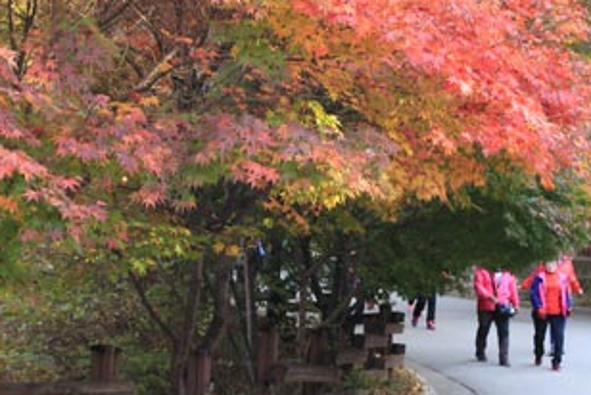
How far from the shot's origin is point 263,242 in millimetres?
11295

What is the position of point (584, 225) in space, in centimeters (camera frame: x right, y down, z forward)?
(319, 31, 1185)

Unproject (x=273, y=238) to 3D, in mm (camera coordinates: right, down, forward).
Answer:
(-215, 408, 10930)

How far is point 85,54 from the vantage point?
5850 mm

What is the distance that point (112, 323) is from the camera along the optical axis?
12.8 m

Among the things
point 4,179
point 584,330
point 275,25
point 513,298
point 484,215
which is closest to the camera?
point 4,179

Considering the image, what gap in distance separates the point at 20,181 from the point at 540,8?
4.77 m

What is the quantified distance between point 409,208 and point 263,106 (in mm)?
3974

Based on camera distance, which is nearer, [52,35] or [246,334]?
[52,35]

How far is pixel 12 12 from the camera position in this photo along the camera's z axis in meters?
6.21

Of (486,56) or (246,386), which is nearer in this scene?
(486,56)

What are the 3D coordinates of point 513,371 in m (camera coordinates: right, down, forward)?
(2.95, 2.35, 14.69)

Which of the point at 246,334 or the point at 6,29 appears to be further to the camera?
the point at 246,334

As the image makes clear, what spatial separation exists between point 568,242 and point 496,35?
5.20 metres

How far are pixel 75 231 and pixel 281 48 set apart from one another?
6.07 feet

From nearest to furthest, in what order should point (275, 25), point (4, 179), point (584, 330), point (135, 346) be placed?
1. point (4, 179)
2. point (275, 25)
3. point (135, 346)
4. point (584, 330)

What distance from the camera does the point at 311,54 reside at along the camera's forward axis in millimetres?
6275

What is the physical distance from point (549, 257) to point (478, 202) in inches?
56.8

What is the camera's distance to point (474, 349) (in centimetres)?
1748

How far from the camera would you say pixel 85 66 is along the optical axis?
5992 millimetres

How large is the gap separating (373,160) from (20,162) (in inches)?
85.6

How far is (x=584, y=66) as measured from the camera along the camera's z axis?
9474 millimetres

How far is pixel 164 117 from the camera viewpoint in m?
5.91
